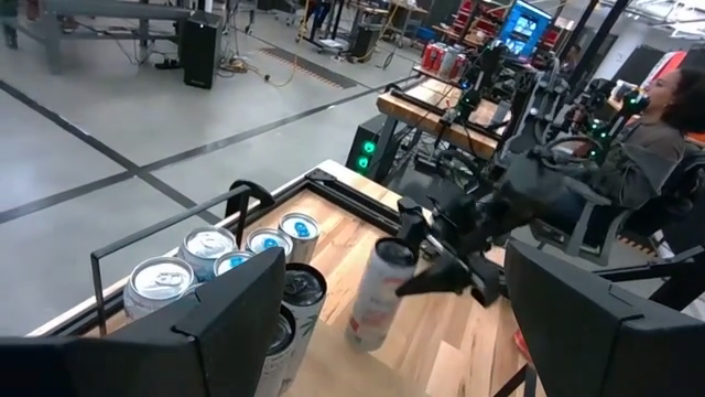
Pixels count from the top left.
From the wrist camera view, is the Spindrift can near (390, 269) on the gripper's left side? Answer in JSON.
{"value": false}
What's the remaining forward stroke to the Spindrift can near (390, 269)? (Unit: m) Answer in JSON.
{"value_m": 0.265}
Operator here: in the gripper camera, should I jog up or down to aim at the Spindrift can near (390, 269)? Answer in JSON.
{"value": "down"}
